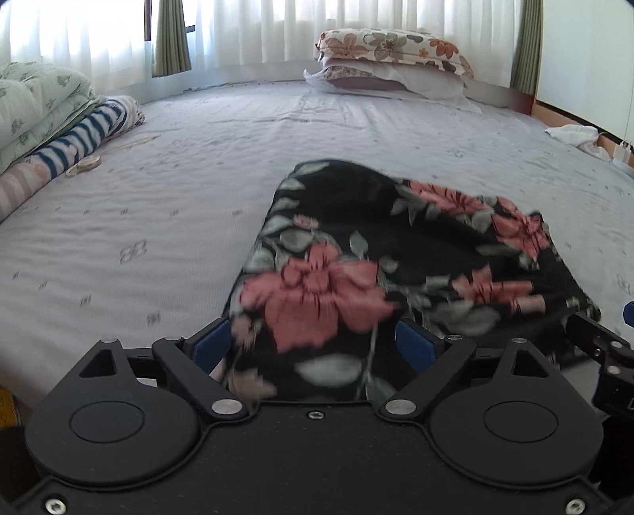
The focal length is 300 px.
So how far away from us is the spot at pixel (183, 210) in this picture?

Roughly 32.7cm from the viewpoint.

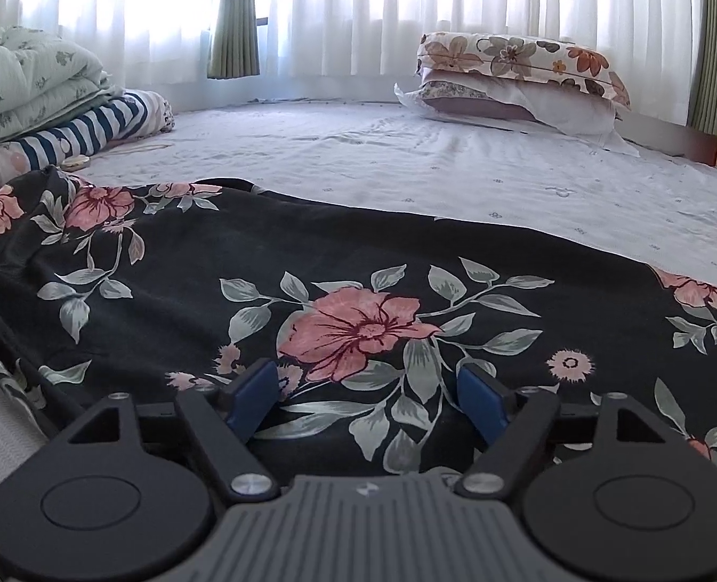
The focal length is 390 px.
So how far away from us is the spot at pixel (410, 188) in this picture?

Roughly 41.0cm from the viewpoint.

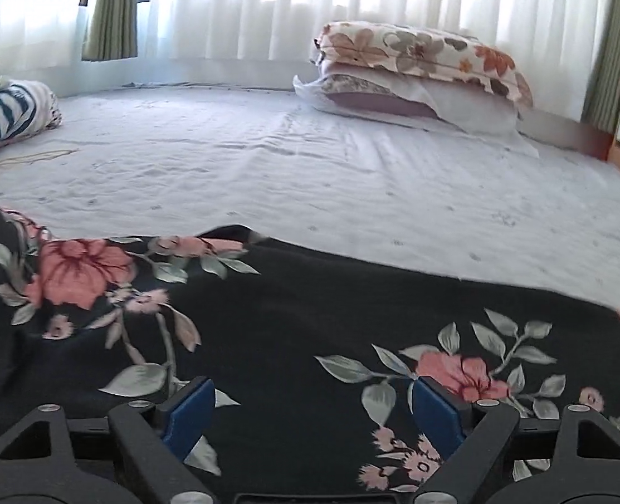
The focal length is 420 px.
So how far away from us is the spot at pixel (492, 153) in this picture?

Roughly 102.2cm from the viewpoint.

